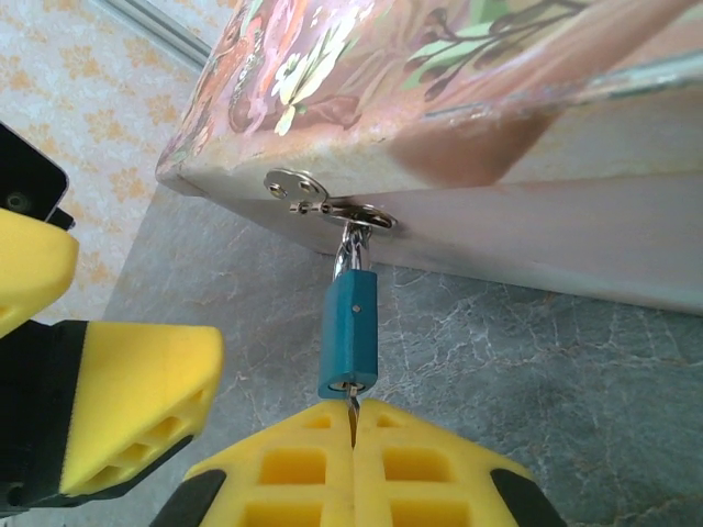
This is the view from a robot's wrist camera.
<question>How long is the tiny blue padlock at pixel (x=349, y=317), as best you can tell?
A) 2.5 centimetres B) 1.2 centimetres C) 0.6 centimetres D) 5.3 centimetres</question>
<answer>A)</answer>
